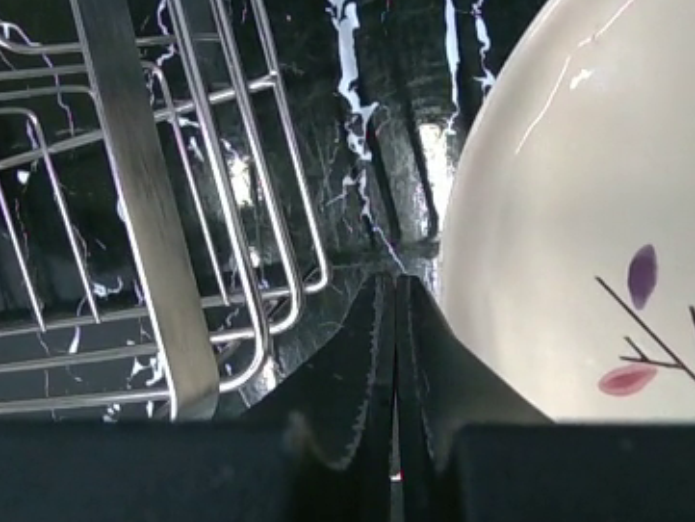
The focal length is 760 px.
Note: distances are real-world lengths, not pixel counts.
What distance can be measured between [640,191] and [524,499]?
0.137 meters

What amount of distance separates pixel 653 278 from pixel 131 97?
11.3 centimetres

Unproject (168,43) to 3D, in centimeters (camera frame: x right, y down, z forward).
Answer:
(-6.3, -7.7, 26.7)

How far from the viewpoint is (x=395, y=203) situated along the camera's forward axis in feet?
0.791

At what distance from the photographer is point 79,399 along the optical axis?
12.15 inches

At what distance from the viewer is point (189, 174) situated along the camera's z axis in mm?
277

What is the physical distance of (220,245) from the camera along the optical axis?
27.8 cm

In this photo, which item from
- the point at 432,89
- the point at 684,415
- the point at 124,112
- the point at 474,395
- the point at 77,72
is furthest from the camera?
the point at 77,72

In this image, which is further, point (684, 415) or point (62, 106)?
point (62, 106)

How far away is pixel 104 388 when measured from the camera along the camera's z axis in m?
0.323

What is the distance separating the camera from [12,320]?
0.340m

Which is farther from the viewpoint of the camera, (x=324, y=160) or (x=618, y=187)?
(x=324, y=160)

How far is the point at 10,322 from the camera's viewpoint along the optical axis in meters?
0.341

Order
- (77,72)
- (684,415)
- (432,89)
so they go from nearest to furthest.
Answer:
1. (684,415)
2. (432,89)
3. (77,72)

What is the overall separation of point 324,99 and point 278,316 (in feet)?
0.262

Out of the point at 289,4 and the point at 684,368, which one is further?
the point at 289,4

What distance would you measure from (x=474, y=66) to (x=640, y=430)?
0.647 feet

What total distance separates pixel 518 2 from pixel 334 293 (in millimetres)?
113

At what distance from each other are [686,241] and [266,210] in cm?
15.0

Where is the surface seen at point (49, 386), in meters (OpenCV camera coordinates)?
(-0.128, 0.053, 0.339)

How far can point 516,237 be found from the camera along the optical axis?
0.167 meters

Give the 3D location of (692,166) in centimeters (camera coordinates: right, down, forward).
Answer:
(7.2, -2.0, 15.1)

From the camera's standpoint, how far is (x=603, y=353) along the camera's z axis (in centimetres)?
16.6
